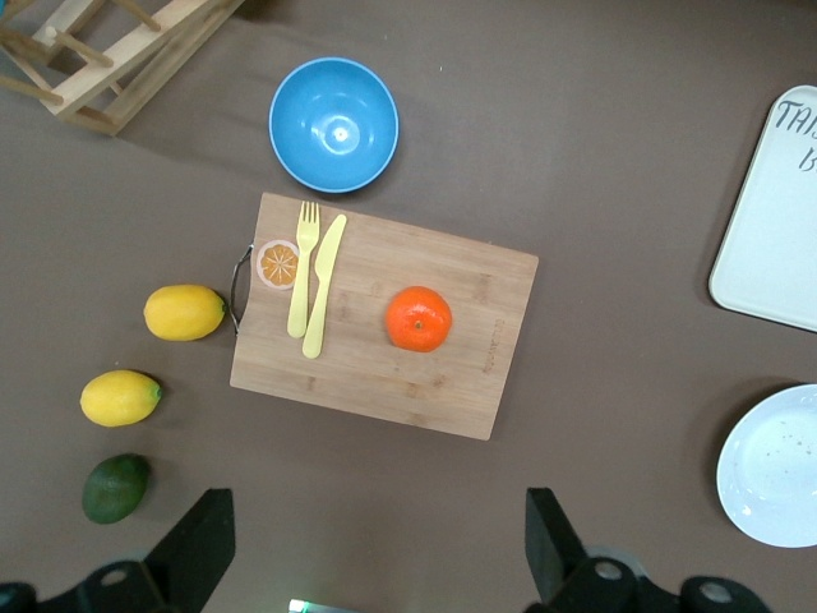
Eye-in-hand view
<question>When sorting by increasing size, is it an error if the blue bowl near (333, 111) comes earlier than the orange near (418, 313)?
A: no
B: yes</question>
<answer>B: yes</answer>
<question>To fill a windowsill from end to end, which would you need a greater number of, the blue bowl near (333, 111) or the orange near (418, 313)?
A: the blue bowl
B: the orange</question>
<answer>B: the orange</answer>
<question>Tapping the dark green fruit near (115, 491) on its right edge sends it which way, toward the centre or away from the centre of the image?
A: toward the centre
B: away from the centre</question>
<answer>B: away from the centre</answer>
